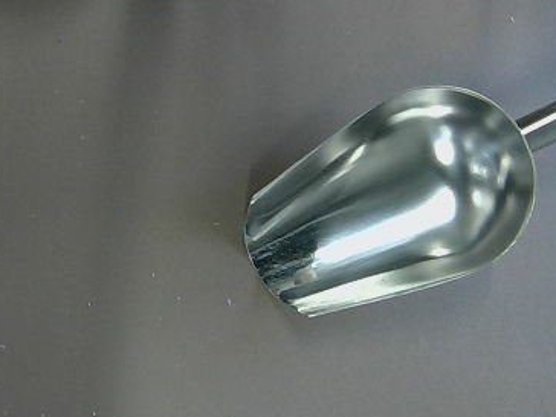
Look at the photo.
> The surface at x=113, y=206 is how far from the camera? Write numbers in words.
Thirty-eight centimetres.
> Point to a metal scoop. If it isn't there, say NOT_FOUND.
x=400, y=200
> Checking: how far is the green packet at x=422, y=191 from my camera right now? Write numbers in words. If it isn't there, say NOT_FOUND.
NOT_FOUND
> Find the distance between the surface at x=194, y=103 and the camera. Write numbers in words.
Thirty-eight centimetres.
